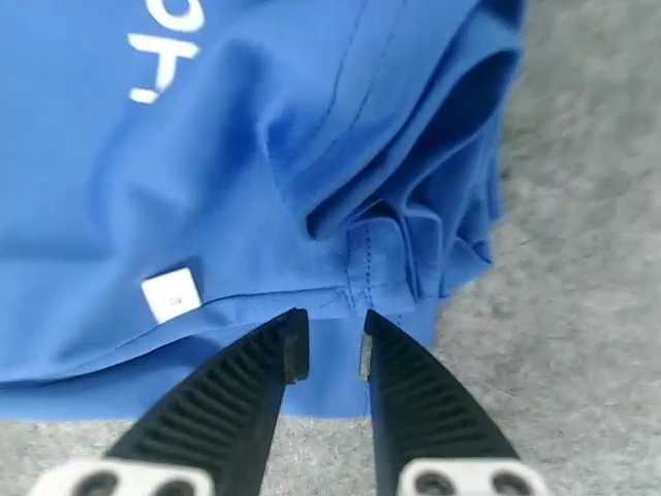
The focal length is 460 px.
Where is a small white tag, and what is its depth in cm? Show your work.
Position in the image: (170, 293)
Endpoints: (148, 303), (194, 285)
Apparent span = √((194 - 148)² + (303 - 285)²) = 49 px
True span ≈ 1.8 cm
Depth = focal length · true span / apparent span = 460 · 1.8 / 49 = 16.9 cm
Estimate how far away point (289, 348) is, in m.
0.119
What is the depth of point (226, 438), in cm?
8.6
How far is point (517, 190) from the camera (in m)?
0.154
